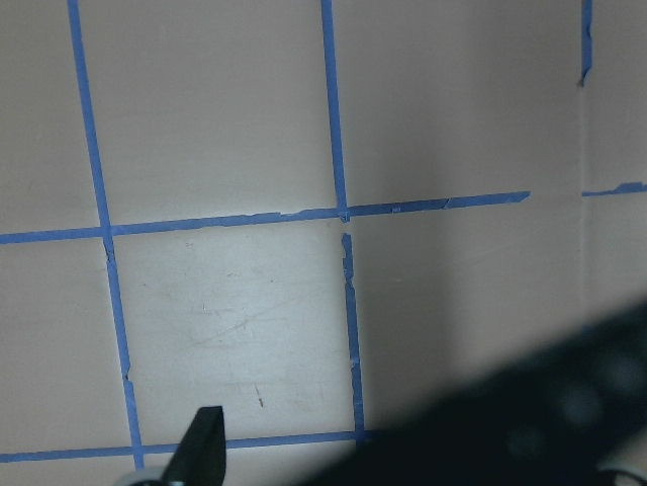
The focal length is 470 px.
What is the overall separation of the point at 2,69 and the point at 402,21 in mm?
384

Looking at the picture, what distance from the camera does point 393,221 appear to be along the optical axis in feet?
1.527

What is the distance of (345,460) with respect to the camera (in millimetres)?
503

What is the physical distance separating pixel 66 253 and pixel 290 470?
0.326 m

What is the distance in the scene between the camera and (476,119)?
45.1 centimetres

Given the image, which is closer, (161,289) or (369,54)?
(369,54)

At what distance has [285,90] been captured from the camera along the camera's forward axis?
44.7 centimetres

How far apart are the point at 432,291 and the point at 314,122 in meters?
0.205

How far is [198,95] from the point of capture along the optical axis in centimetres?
44.8

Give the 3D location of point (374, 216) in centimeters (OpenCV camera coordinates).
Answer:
(4.6, -2.6, 46.5)

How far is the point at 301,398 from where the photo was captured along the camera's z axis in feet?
1.618

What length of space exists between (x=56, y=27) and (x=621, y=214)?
57.6 cm

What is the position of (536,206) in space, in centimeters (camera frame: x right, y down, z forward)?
(20.6, -3.6, 46.3)

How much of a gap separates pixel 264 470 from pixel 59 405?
0.751 ft

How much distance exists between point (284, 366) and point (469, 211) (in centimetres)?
24.6

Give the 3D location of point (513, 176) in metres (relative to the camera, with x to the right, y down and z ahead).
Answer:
(0.182, -0.064, 0.459)

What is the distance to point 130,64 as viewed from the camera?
17.46 inches

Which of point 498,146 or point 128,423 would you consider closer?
point 498,146

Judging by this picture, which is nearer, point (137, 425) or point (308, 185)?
point (308, 185)

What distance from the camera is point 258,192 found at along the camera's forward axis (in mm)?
461

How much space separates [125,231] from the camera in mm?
467
